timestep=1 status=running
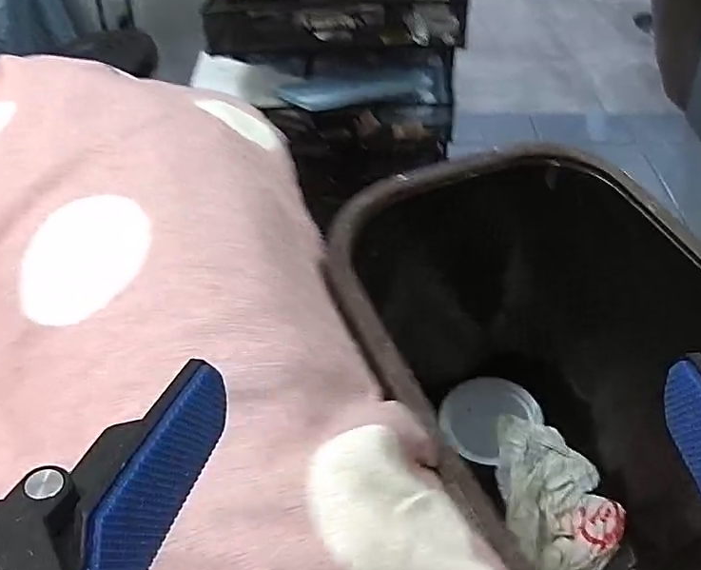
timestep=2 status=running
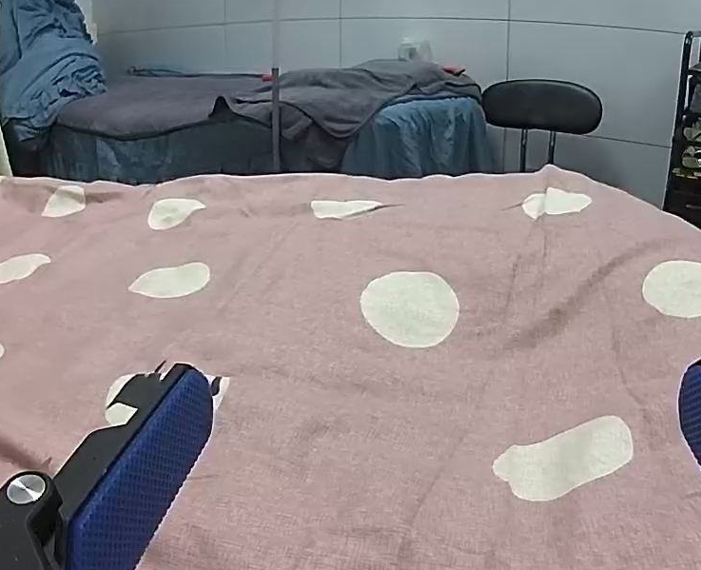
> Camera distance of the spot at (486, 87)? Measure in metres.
approximately 1.555m
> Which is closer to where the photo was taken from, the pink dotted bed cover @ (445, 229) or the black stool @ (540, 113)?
the pink dotted bed cover
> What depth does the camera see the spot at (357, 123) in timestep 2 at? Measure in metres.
approximately 1.083m
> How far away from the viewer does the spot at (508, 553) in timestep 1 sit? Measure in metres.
approximately 0.208m
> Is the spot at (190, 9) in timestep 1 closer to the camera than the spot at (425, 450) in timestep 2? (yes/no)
no
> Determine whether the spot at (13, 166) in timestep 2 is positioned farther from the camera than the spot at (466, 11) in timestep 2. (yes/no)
yes
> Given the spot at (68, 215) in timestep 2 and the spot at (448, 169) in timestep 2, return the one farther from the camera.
the spot at (448, 169) in timestep 2
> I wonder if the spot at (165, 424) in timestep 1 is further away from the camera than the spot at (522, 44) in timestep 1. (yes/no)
no
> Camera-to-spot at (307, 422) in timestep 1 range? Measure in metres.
approximately 0.205m
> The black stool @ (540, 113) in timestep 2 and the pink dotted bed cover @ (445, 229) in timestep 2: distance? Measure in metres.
approximately 1.033m
